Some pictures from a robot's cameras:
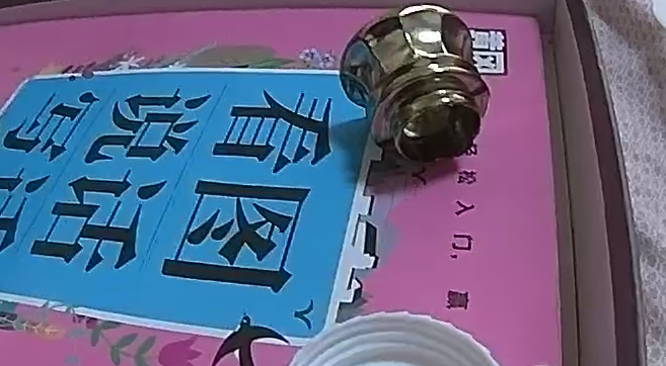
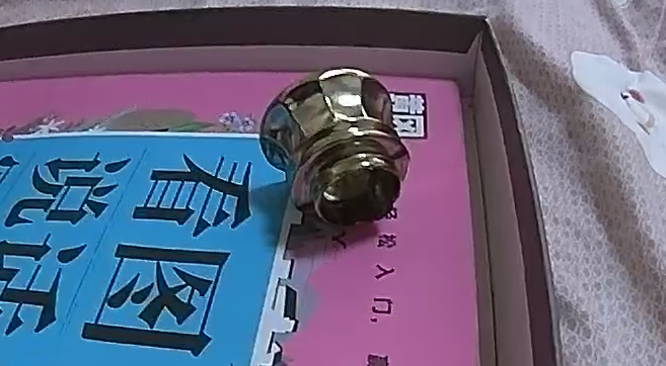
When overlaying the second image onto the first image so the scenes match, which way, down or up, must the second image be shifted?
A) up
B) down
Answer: A) up
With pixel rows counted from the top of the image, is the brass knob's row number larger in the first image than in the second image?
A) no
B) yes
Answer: A) no
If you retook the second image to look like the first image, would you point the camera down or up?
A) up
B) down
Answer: B) down
